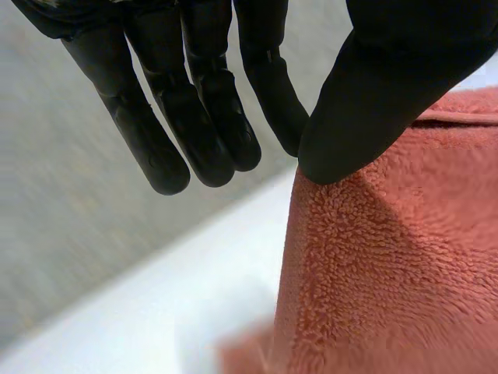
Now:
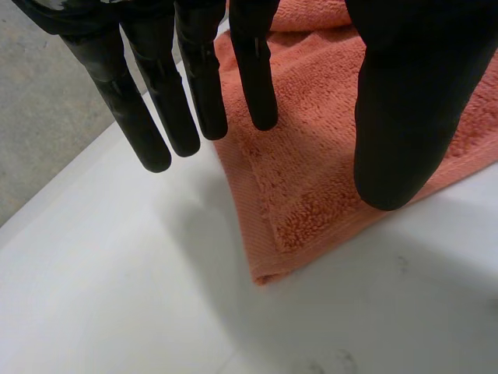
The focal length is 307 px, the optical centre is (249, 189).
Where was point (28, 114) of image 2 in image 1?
[74, 240]
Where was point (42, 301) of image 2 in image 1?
out of view
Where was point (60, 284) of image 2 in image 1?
out of view
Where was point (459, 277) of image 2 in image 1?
out of view
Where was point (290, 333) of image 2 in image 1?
out of view
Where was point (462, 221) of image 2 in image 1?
out of view
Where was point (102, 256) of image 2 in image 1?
out of view
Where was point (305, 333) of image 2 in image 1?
out of view
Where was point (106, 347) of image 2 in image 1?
out of view
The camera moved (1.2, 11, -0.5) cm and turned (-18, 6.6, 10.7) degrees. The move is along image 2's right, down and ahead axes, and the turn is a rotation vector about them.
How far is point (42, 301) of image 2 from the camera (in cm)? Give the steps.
Same point in image 1: out of view, so can't triangulate
Depth by eye ≈ 21.8 cm
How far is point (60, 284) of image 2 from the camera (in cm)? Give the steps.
Same point in image 1: out of view, so can't triangulate
Depth by eye ≈ 22.1 cm
